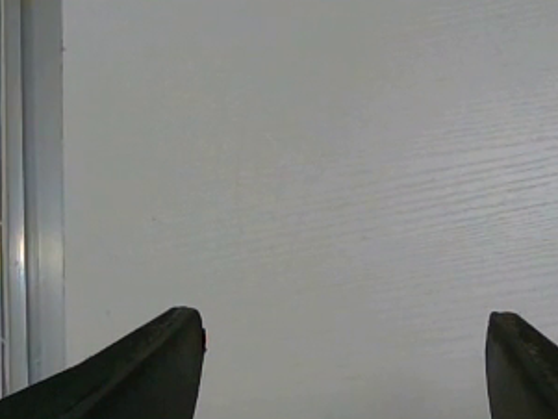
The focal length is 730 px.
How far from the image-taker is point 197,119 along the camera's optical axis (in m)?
0.392

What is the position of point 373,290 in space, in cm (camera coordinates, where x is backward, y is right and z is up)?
(-33.8, 4.5, -3.8)

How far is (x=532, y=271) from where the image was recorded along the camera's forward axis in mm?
316

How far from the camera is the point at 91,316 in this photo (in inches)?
15.17

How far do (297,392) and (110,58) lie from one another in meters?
0.213

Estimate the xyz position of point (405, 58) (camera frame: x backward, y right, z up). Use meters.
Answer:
(-0.361, 0.063, 0.075)

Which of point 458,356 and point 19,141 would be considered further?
point 19,141

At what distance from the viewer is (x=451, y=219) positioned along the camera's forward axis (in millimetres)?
334

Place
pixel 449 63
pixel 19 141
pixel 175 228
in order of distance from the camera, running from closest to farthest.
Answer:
pixel 449 63 → pixel 175 228 → pixel 19 141

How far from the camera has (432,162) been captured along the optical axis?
0.344 m

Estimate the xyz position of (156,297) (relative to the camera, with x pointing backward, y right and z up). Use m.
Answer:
(-0.375, -0.061, -0.045)

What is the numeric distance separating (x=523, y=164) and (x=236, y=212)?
0.468 ft

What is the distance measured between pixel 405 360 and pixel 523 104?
13.2 cm

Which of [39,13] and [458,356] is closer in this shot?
[458,356]

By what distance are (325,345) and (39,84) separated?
9.49 inches

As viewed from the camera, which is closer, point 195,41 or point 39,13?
point 195,41

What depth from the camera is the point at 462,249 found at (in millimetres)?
329

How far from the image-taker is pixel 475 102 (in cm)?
34.4

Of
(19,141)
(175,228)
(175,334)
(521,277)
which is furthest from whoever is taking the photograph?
(19,141)

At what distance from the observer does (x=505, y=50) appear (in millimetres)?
345

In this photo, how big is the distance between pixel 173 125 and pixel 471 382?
203mm

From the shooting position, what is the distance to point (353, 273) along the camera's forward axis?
0.344 m

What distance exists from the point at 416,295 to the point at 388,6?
148mm
